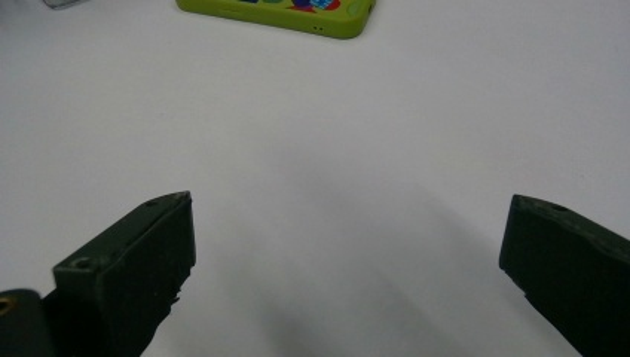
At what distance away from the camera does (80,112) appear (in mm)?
191

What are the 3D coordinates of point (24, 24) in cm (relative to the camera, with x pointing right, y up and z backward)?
(-22.4, 11.9, -24.9)

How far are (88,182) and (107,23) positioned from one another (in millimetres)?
157

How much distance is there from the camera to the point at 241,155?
0.555 feet

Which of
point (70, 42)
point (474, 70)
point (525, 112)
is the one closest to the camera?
point (525, 112)

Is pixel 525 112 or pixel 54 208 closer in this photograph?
pixel 54 208

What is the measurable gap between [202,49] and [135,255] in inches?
7.78

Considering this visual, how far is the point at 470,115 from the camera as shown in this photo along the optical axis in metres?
0.183

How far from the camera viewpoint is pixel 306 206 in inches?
5.93

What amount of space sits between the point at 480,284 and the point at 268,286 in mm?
85

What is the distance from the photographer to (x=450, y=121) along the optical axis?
0.180 meters

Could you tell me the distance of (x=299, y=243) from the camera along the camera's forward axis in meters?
0.140

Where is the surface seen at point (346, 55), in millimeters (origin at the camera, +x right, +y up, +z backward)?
(22, 83, -218)

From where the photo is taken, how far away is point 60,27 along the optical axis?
0.806 feet

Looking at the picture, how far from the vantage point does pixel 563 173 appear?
6.22 inches

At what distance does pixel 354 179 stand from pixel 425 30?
0.145m

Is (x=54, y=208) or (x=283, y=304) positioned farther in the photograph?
(x=54, y=208)

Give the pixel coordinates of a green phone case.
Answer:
(283, 12)
